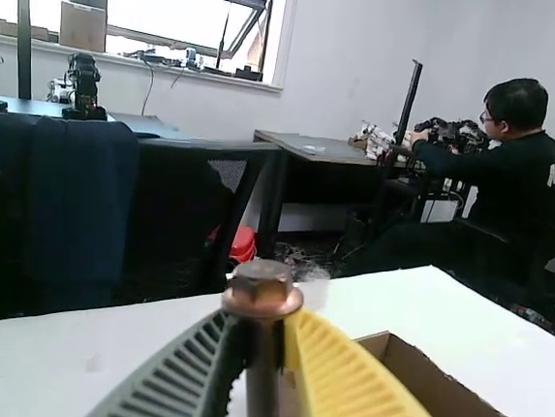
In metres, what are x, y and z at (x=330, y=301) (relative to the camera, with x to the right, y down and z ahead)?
(0.074, 0.128, 0.600)

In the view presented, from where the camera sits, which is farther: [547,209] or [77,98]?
[547,209]

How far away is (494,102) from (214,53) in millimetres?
1324

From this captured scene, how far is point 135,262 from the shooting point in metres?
0.693

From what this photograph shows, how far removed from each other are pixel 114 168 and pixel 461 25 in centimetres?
271.7

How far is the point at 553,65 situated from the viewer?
228.2 centimetres

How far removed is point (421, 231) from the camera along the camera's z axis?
177.9cm

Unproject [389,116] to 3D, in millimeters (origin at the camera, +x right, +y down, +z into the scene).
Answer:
(704, -573, 2743)

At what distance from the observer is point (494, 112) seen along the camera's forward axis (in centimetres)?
150.7

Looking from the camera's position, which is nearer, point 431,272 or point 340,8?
point 431,272

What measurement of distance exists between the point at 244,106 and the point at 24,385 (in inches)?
80.53

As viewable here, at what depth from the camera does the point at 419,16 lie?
2624mm

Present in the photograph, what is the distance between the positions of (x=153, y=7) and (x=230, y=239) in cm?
162.3

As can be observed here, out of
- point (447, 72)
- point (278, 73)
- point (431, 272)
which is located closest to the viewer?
point (431, 272)

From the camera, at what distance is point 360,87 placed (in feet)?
8.490

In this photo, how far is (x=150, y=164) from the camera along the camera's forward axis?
58.1 centimetres

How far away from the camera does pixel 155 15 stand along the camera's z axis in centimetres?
202.5

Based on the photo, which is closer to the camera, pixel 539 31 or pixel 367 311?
pixel 367 311

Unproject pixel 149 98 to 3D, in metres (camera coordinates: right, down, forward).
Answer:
(-0.599, -0.515, 2.077)

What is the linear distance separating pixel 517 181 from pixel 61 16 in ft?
6.017

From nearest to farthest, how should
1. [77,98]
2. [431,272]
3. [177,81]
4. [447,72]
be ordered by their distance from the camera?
[431,272], [77,98], [177,81], [447,72]

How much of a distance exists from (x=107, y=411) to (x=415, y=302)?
614 millimetres

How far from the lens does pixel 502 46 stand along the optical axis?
2491 mm
